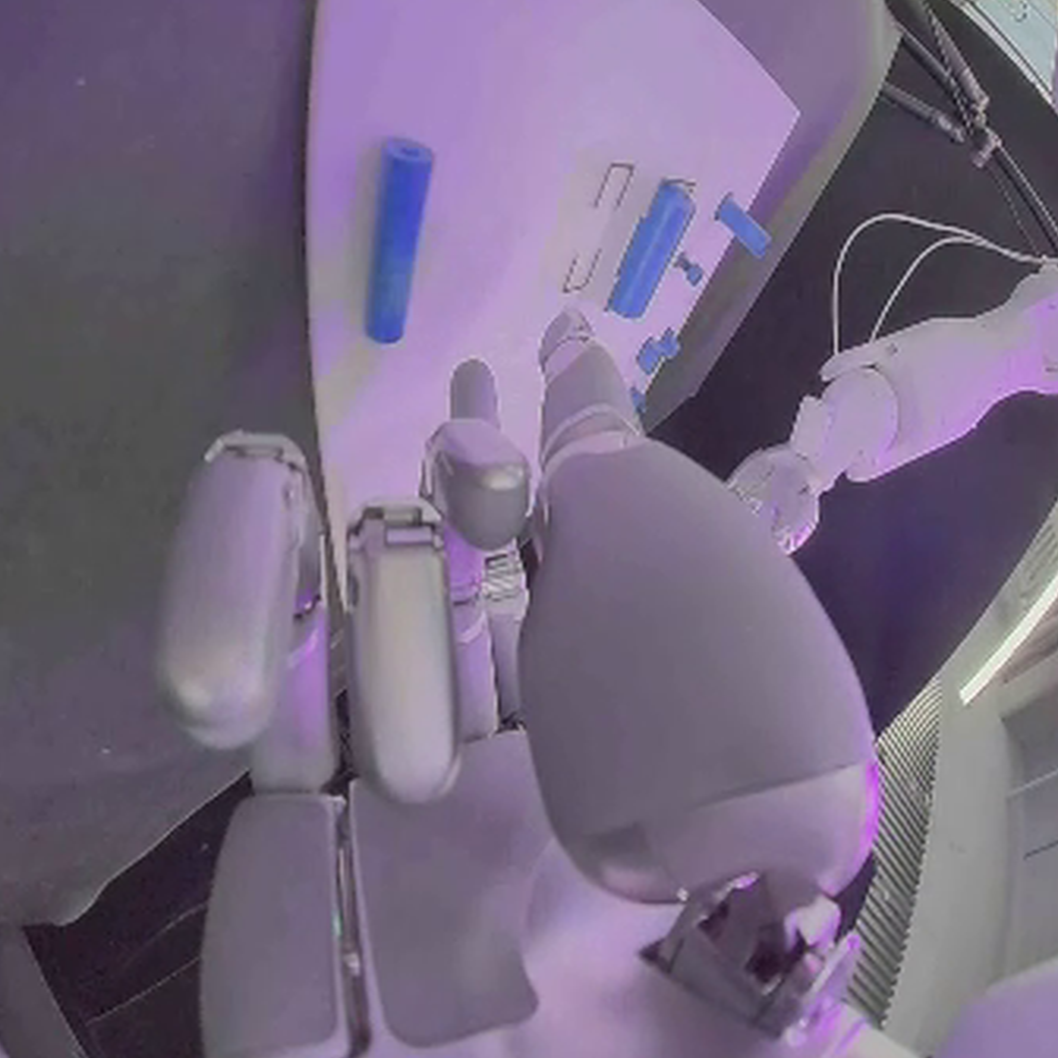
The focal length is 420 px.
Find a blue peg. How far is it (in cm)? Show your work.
Location: (398, 240)
Endpoints: (388, 342), (408, 139)
Span in the image = sqrt((408 - 388)^2 + (342 - 139)^2) = 204 px
True span ≈ 5.0 cm
Depth = focal length * true span / span in the image = 420 * 5.0 / 204 = 10.3 cm
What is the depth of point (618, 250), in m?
0.207
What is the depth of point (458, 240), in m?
0.140
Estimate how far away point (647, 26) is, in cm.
13.0
